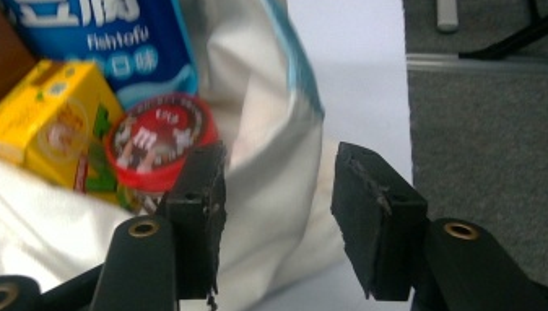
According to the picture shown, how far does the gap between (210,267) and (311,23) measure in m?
0.36

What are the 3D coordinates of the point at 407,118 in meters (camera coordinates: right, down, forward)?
(0.105, -0.030, 0.290)

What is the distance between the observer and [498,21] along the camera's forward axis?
1.40m

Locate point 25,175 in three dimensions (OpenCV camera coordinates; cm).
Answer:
(-12.8, 1.0, 17.1)

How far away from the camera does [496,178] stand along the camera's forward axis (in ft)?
3.22

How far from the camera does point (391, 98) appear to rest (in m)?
0.31

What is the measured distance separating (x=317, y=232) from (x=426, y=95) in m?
1.11

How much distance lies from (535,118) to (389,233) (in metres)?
1.27

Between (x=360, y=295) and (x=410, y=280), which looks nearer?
(x=410, y=280)

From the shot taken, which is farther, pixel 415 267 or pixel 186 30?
pixel 186 30

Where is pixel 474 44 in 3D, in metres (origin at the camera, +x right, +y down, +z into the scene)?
(0.717, -0.400, 1.331)

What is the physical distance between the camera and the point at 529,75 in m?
1.21

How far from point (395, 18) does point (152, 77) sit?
27.7 cm

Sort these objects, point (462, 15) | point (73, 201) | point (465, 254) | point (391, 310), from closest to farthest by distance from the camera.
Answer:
point (465, 254), point (73, 201), point (391, 310), point (462, 15)

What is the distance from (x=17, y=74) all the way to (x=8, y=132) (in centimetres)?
5.4

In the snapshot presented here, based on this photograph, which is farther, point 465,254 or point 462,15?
point 462,15

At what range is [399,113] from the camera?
0.29 meters

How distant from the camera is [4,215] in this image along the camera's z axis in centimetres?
17.1

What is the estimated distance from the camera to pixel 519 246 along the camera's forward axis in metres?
0.87

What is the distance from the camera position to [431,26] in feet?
4.67

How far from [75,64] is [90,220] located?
90 millimetres

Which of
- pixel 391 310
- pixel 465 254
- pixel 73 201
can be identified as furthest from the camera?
pixel 391 310

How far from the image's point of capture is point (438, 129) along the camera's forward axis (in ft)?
3.62
